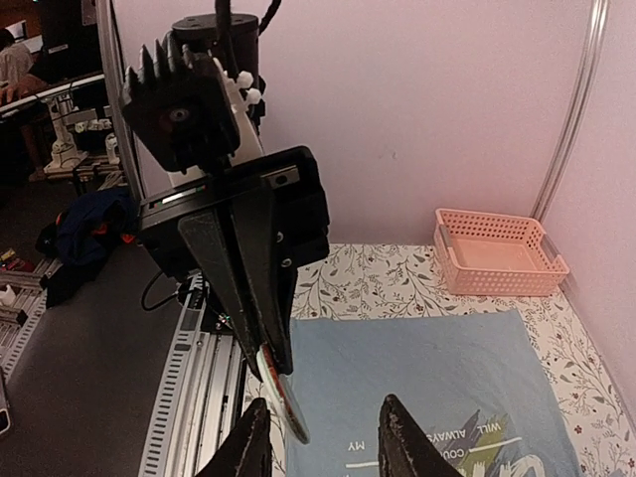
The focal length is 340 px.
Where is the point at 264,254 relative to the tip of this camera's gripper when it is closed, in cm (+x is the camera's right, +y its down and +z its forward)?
(-2.4, -4.5, 4.9)

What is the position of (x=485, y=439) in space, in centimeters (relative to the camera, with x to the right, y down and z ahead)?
(25.4, 31.1, 41.2)

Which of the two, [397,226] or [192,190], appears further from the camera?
[397,226]

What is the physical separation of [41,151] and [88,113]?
2.942m

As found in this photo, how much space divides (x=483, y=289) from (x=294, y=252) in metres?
0.583

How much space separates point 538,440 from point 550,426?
0.125ft

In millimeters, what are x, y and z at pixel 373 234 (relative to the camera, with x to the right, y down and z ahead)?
(134, -7, 836)

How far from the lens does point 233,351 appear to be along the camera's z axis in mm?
540

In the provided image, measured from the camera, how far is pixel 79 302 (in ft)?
1.925

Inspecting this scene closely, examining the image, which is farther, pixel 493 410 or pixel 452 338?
pixel 452 338

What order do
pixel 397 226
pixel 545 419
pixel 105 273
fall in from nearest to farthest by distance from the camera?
pixel 545 419
pixel 105 273
pixel 397 226

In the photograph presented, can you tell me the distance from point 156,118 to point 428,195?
2.431 ft

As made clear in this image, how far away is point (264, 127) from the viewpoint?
0.669 meters

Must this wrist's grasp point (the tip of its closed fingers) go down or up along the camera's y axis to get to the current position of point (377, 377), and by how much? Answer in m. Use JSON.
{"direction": "down", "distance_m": 0.174}

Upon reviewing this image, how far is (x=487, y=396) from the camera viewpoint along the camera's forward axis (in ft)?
1.552

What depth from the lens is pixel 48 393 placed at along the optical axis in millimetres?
417

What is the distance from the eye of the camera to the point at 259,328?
133 millimetres

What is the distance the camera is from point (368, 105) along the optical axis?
642 millimetres

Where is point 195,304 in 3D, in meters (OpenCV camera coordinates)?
(-0.239, 0.131, 0.616)

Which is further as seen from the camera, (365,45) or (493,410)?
(365,45)

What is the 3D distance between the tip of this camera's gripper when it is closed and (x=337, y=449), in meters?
0.405

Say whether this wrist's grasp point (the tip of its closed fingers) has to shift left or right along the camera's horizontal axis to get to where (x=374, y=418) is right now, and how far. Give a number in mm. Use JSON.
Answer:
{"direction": "right", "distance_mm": 80}

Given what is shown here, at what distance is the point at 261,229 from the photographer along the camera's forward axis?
14.7 centimetres

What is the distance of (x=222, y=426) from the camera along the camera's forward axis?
432 millimetres

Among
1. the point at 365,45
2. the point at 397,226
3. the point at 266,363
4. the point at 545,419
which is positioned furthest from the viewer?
the point at 397,226

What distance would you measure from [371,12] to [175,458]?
800 millimetres

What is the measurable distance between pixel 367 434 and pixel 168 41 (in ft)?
1.650
